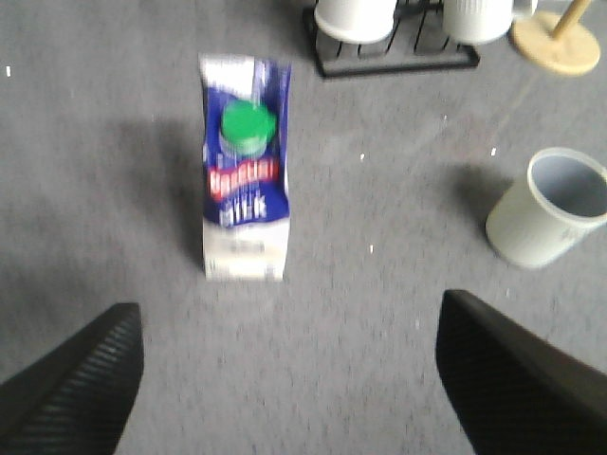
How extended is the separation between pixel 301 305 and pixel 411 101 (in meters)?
0.32

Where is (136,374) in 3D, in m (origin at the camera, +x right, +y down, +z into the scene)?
(-0.036, 0.036, 0.101)

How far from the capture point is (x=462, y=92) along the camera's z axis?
24.89 inches

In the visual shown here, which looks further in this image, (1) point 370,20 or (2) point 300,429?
(1) point 370,20

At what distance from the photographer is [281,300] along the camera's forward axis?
17.42 inches

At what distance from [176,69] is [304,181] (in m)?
0.23

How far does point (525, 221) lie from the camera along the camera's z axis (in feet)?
1.46

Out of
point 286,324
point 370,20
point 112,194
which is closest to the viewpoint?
point 286,324

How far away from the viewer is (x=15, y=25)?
601 millimetres

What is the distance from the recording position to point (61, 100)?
0.54 m

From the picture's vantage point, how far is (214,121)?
30.6 centimetres

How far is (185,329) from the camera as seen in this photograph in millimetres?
417

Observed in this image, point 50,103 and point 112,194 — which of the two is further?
point 50,103

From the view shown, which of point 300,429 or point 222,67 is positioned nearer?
point 222,67

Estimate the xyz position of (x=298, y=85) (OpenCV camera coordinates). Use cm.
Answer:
(-0.8, -15.7, 60.6)

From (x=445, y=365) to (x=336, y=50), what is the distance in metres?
0.60

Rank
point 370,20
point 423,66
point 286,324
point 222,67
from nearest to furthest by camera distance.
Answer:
point 222,67 → point 286,324 → point 370,20 → point 423,66

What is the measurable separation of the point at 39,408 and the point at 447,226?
0.48 m

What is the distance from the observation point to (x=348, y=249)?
481 millimetres

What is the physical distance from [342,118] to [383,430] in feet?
1.16

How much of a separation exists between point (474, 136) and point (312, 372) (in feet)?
1.18

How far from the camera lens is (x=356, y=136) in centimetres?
57.0

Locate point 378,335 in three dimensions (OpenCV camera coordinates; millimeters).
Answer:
(70, 120, 435)
